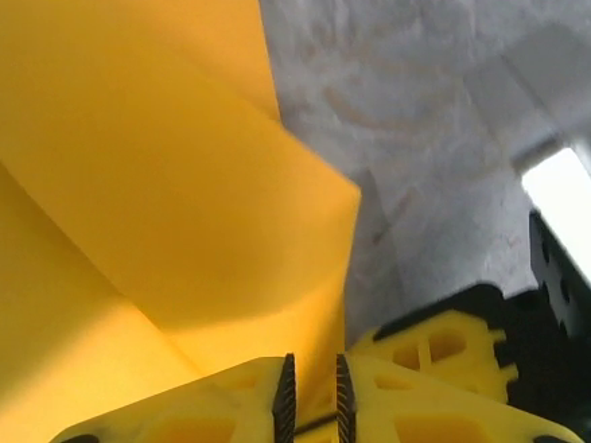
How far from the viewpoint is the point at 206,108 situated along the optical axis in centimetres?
10.9

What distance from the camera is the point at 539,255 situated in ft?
0.503

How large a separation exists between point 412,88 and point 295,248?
2.48 inches

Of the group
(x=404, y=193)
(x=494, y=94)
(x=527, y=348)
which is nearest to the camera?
(x=494, y=94)

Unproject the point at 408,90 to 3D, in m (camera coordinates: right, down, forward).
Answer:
(0.034, -0.039, 0.156)

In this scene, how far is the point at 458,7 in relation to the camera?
16.4 cm

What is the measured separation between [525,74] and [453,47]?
76 mm

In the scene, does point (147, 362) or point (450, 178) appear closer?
point (147, 362)

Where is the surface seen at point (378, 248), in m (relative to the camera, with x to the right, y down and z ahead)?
(0.026, 0.008, 0.163)

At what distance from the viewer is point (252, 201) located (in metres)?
0.123

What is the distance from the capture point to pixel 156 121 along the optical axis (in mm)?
103

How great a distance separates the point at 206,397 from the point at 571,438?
46 mm

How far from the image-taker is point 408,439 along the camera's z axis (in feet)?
0.234

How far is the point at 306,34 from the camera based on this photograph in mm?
125

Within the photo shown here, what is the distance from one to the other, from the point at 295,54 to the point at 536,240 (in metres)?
0.090

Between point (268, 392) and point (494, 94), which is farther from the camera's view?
point (494, 94)

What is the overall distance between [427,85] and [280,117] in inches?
2.39

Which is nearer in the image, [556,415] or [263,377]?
[263,377]

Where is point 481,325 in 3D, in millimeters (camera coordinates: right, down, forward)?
(47, 26, 135)

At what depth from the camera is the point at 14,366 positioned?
0.316ft

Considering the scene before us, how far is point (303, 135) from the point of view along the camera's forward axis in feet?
0.432

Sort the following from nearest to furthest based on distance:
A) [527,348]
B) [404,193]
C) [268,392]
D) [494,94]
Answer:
[268,392] → [494,94] → [527,348] → [404,193]
